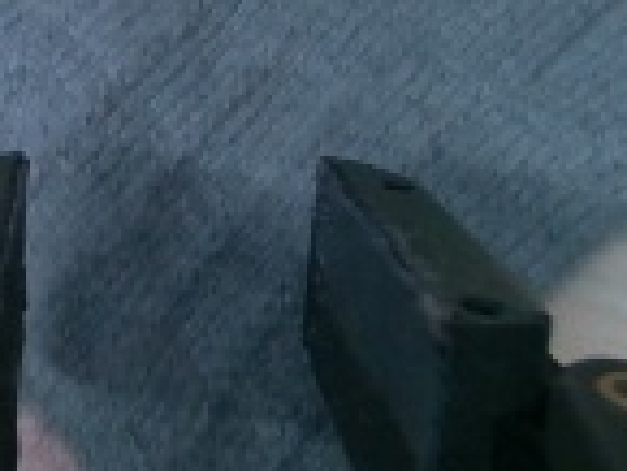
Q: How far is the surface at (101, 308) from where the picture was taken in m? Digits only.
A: 0.133
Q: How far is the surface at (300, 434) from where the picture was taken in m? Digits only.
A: 0.134
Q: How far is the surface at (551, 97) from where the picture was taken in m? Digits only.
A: 0.146
